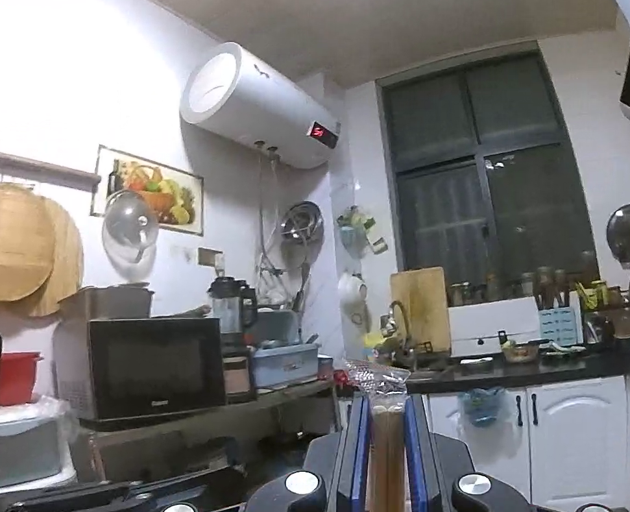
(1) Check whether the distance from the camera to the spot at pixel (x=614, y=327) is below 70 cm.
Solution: No
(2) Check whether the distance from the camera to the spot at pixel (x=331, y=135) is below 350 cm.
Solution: Yes
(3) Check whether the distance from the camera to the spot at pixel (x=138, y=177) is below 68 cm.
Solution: No
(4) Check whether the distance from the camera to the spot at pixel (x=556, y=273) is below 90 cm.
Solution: No
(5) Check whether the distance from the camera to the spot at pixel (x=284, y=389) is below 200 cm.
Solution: Yes
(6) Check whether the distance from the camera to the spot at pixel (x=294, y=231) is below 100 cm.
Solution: No
